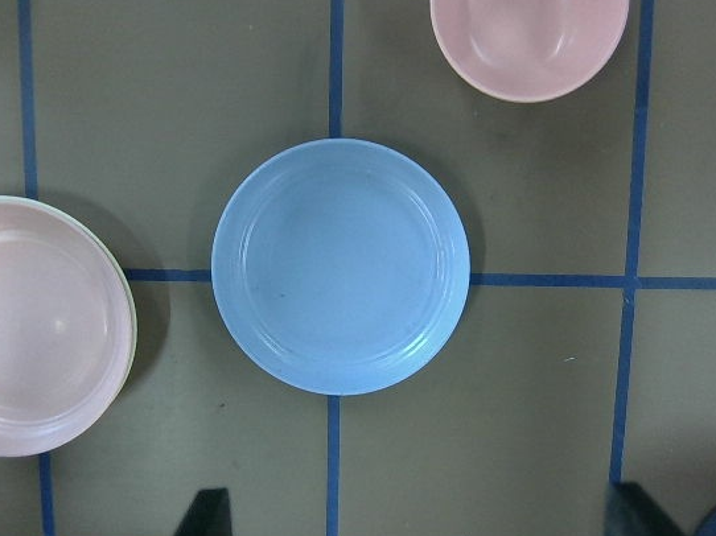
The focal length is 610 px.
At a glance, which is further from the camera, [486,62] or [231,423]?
[231,423]

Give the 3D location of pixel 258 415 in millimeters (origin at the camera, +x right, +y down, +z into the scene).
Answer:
(-84, 125, 519)

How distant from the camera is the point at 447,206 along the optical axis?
473 millimetres

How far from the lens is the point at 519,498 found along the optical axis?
519mm

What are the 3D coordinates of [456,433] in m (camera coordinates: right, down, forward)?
(0.083, 0.140, 0.515)

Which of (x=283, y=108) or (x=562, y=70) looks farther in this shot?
(x=283, y=108)

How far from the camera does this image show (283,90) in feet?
1.600

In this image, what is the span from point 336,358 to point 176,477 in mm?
175

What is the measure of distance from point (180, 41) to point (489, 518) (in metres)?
0.468

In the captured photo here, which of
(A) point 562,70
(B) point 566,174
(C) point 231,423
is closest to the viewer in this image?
(A) point 562,70

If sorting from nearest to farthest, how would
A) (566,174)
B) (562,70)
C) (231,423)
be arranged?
(562,70) → (566,174) → (231,423)

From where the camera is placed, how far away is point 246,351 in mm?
489

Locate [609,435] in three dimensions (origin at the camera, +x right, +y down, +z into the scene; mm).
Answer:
(212, 141, 511)

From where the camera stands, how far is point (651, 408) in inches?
19.95

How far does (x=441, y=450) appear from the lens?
20.36 inches

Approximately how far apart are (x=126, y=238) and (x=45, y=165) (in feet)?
0.281

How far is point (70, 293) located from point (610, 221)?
0.441 metres

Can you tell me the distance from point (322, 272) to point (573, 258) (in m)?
0.203

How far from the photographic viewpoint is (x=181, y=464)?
526mm

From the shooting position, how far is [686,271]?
49.3 cm

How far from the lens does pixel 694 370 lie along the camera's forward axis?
0.502 metres

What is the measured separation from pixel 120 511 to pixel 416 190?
0.375 m

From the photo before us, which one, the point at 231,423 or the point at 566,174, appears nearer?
the point at 566,174
